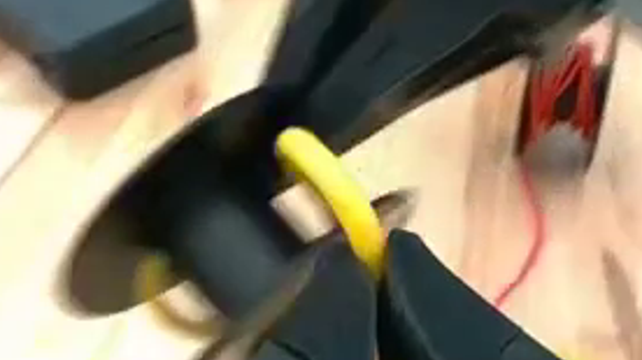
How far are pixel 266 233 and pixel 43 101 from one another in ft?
0.98

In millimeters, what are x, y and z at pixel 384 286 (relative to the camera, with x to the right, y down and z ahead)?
(8, 13, 91)

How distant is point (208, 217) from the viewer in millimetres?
154

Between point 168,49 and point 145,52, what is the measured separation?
1.5 centimetres

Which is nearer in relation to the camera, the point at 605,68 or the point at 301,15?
the point at 301,15

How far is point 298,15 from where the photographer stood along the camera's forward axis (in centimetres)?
16.6

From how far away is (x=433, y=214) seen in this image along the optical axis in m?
0.33

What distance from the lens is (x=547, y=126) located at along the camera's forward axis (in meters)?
0.34

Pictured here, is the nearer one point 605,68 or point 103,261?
point 103,261

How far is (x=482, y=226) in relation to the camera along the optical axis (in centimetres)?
32.7

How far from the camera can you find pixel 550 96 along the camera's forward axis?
0.33 meters

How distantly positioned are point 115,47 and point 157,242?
266mm

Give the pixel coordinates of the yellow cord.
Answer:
[331, 191]

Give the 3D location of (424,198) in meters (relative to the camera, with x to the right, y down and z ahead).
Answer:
(0.046, 0.008, 0.341)

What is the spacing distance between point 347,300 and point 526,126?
0.901 ft

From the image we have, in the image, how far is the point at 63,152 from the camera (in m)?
0.38

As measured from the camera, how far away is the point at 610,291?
298 mm

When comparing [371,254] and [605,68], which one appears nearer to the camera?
[371,254]
